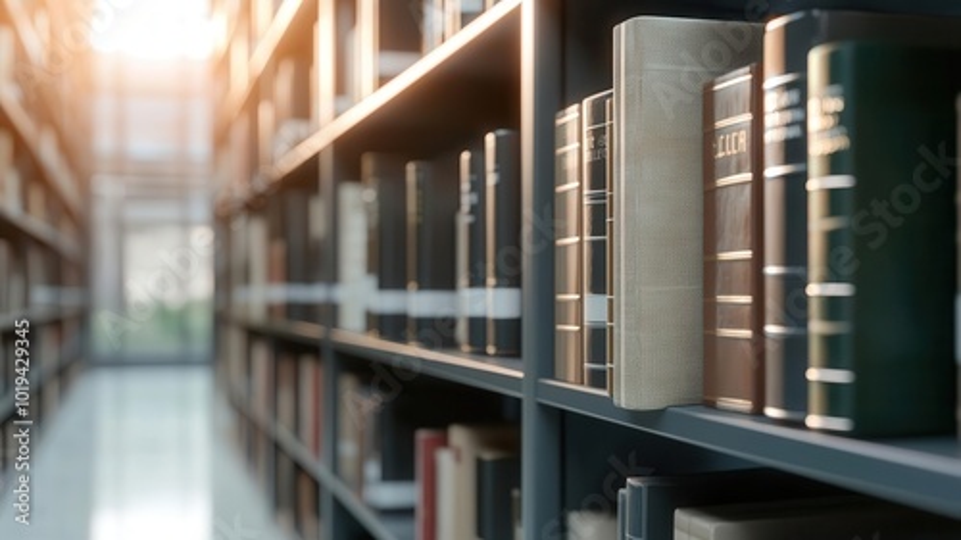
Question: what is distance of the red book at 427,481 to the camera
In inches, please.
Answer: approximately 73.3in

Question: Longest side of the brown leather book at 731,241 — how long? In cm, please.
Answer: approximately 22.8cm

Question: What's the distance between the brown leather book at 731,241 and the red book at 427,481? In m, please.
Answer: approximately 0.818m

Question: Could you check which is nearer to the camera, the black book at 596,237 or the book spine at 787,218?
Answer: the book spine

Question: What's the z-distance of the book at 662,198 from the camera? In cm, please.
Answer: approximately 117.4cm

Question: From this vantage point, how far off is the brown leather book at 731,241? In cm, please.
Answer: approximately 112.1cm

